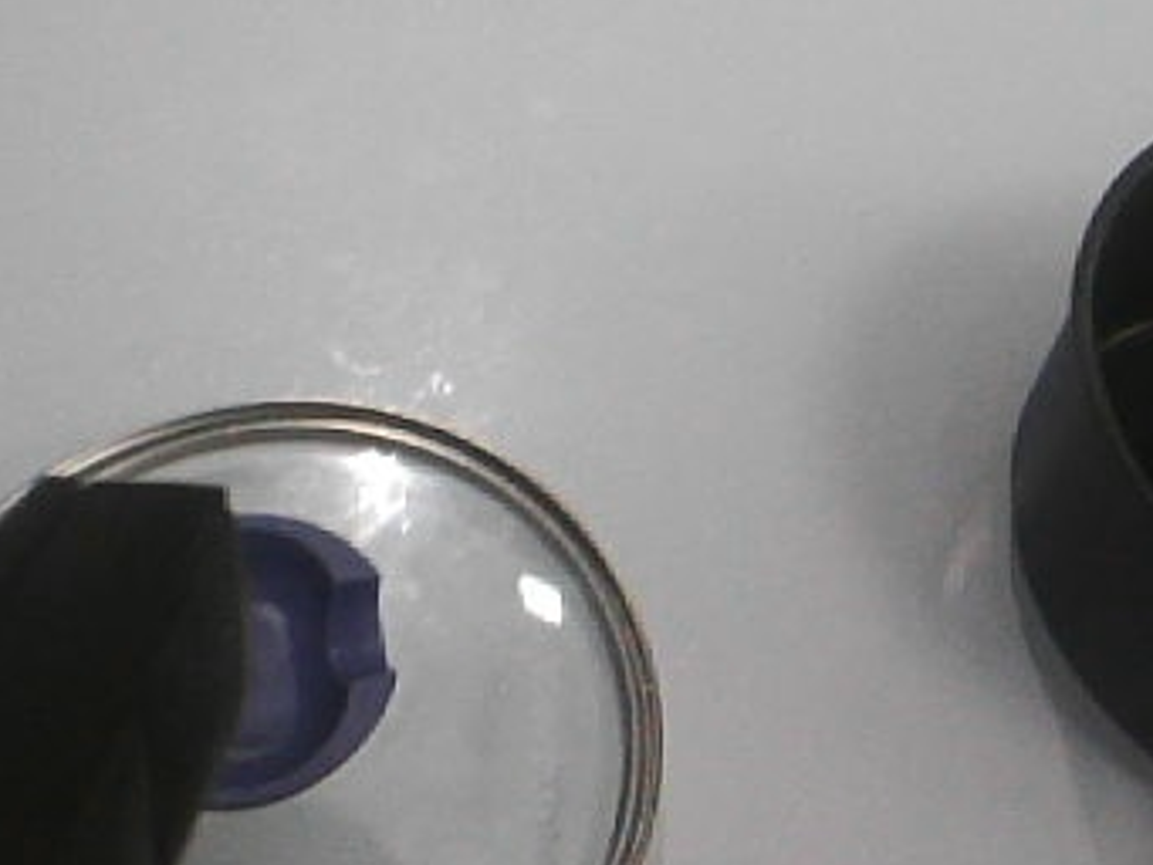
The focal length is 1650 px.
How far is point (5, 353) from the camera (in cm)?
42.2
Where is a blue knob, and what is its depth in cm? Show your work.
Position in the image: (309, 657)
Opposite edges: (293, 795), (324, 533)
Size in pixels = sqrt((324 - 293)^2 + (795 - 533)^2) = 264 px
True size: about 5.2 cm
Depth = focal length * true size / size in pixels = 1650 * 5.2 / 264 = 32.5 cm
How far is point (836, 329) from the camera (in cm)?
45.6
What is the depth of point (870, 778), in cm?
38.1
